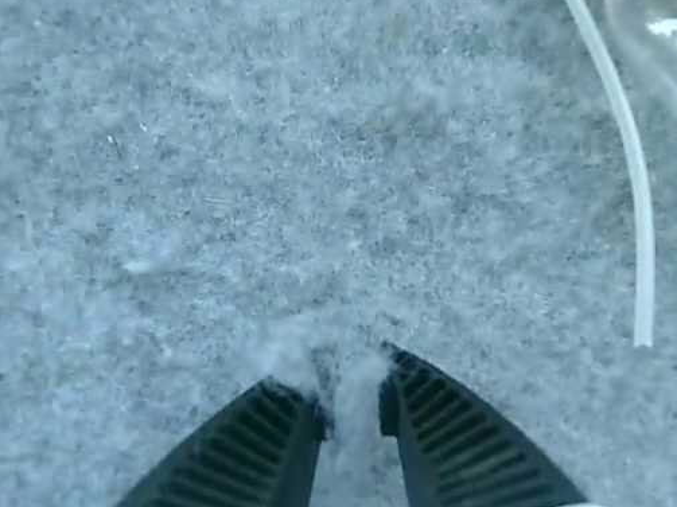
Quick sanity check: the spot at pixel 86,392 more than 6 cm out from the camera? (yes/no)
Yes.
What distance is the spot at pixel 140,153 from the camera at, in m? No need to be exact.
0.15
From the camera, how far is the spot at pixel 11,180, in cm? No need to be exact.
15
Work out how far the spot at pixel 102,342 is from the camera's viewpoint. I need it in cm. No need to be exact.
15
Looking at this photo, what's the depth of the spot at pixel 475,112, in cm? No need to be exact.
13
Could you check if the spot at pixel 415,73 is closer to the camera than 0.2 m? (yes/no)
Yes.
